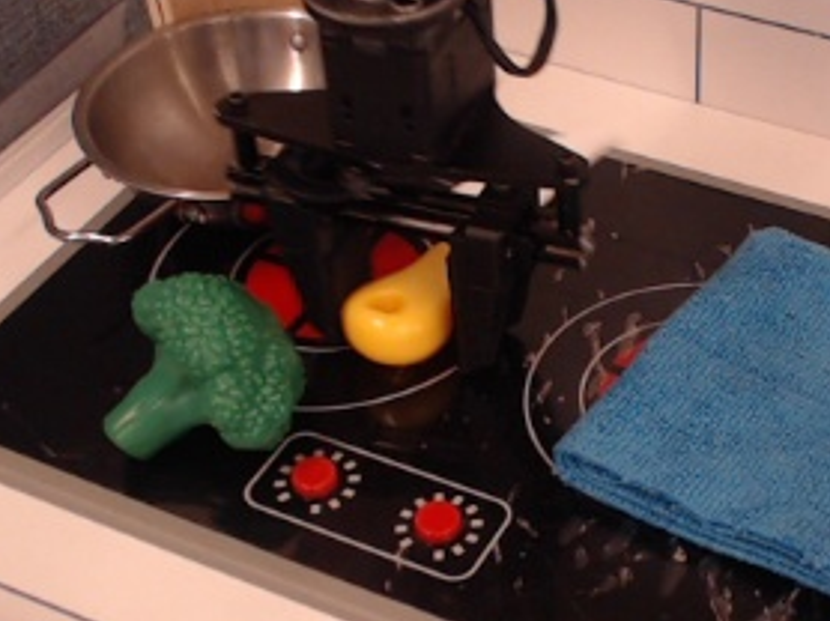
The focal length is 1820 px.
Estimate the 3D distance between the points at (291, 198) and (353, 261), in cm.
4.0
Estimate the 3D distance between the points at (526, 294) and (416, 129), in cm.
6.8
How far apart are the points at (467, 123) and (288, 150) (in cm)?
5.0
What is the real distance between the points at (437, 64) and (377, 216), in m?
0.053
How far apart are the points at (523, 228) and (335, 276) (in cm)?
6.4
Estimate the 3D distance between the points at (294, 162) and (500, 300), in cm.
6.6
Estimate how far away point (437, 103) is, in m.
0.453
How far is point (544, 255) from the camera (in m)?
0.474
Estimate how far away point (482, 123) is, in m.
0.474
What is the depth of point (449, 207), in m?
0.476
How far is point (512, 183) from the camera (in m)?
0.472
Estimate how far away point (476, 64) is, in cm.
47.4
